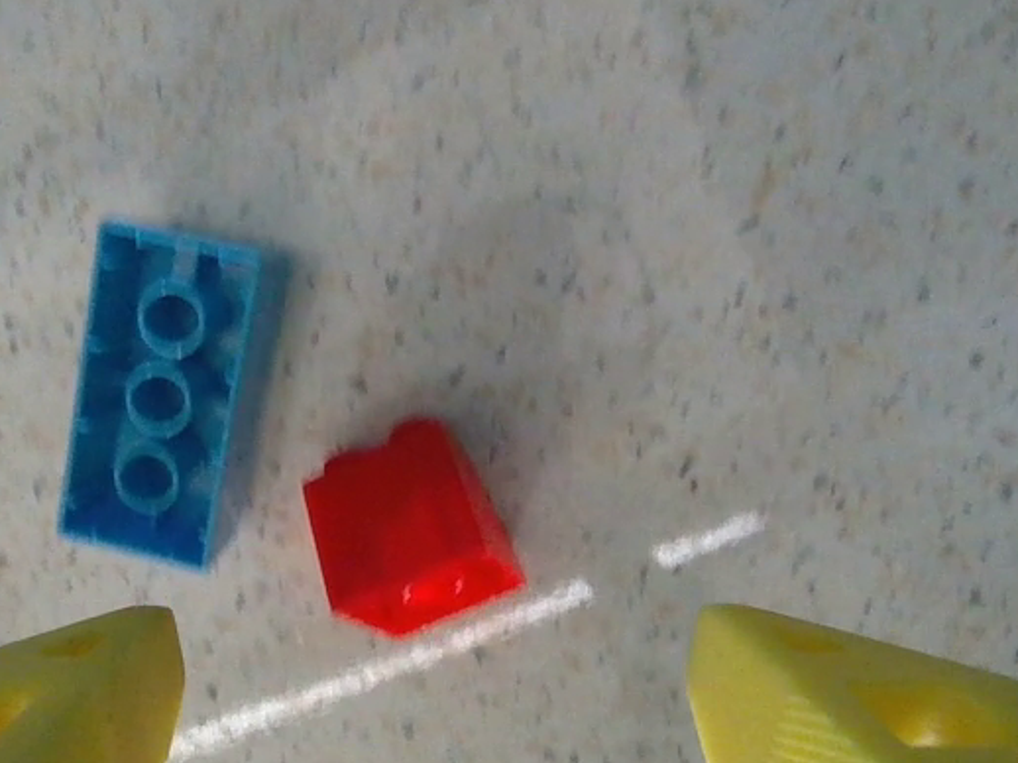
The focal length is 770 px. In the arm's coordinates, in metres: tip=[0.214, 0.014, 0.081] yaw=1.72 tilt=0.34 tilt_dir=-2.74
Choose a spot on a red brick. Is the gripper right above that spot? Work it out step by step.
Red brick: at (413, 529)
Going straight down, the gripper lands at: (456, 511)
Offset right in the image ≈ -0.009 m
Offset up in the image ≈ -0.004 m
Image right, in the arm's axes = (cos(yaw), sin(yaw)) = (cos(1.72), sin(1.72)) = (-0.149, 0.989)
Image up, in the arm's axes = (-sin(yaw), cos(yaw)) = (-0.989, -0.149)
Move = offset right × image right + offset up × image up = -0.009 × (-0.149, 0.989) + (-0.004) × (-0.989, -0.149) = (0.005, -0.008) m
Goal = tip + move = (0.214, 0.014) + (0.005, -0.008) = (0.219, 0.006) m
Distance to move = √(0.005² + (-0.008)²) = 0.009 m
Lined up (within 0.02 m)? 0.009 < 0.02, so yes
